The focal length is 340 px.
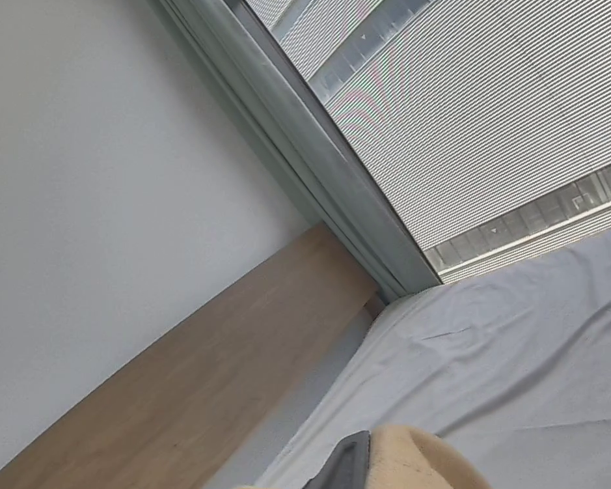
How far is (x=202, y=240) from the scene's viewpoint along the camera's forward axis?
122.2 cm

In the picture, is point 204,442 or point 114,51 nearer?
point 204,442

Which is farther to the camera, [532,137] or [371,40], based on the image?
[371,40]

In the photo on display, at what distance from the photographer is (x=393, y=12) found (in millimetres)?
1025

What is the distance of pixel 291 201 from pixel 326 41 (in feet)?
2.265

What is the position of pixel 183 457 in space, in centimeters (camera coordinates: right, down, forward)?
(-36.0, 57.8, 83.1)

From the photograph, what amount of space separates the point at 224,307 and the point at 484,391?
814mm

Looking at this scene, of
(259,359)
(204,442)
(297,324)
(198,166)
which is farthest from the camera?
(198,166)

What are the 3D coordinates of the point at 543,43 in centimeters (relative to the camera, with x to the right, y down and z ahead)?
(68.5, -62.3, 76.5)

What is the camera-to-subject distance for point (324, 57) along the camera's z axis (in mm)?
1291

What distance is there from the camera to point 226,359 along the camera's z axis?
3.365 feet

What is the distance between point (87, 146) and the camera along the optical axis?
110.6 centimetres

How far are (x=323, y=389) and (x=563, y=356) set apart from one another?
0.840 meters

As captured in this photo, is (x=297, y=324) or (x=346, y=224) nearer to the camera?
(x=297, y=324)

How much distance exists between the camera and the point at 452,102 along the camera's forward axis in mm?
1034

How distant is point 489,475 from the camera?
16.22 inches

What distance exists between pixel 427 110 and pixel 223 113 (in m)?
0.903

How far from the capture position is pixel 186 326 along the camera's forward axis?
39.92 inches

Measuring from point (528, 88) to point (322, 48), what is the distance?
817 mm

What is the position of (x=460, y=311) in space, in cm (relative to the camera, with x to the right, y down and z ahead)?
(48.1, 21.0, 96.8)

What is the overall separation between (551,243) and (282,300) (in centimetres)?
98.5

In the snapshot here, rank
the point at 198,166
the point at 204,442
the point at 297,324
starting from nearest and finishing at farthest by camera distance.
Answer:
the point at 204,442 → the point at 297,324 → the point at 198,166

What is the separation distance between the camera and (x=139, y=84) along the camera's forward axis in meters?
1.312
